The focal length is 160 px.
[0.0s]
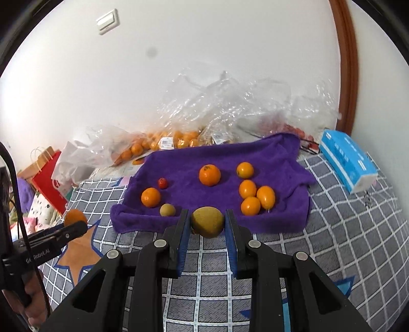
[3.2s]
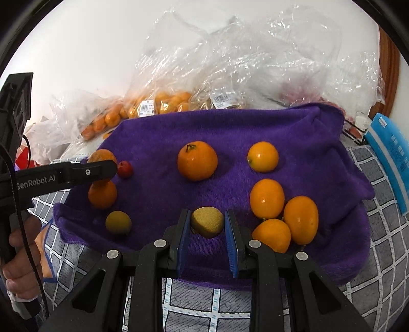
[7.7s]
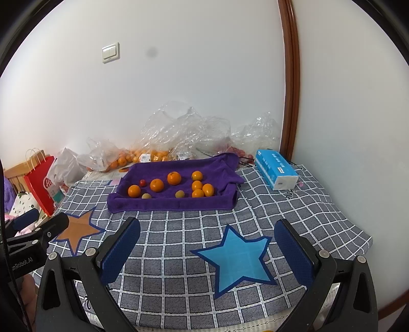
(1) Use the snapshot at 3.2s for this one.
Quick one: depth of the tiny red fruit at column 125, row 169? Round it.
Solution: That's 19 cm.
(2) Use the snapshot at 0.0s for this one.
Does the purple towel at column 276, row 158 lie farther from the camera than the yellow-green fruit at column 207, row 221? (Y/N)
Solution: Y
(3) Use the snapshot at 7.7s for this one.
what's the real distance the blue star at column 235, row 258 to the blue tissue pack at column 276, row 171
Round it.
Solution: Looks like 27 cm.
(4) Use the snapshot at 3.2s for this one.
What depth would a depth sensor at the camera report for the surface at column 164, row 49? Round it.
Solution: About 23 cm.
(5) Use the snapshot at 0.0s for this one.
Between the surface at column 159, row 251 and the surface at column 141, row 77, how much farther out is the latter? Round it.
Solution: About 34 cm.
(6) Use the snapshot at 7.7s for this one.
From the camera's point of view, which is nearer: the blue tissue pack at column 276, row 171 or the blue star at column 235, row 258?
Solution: The blue star, I think.
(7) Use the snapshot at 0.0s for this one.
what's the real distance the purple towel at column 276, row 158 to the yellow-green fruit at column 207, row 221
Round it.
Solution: Looks like 26 cm.
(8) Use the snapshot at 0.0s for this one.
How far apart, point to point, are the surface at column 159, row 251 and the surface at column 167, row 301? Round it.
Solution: That's roughly 17 cm.
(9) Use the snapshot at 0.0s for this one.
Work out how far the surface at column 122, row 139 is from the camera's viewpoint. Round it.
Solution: 42 cm from the camera.
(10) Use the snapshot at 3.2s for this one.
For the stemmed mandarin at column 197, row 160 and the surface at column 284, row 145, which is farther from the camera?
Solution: The surface at column 284, row 145 sits farther back.
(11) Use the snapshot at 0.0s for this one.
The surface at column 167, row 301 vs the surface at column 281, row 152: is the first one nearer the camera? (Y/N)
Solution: Y
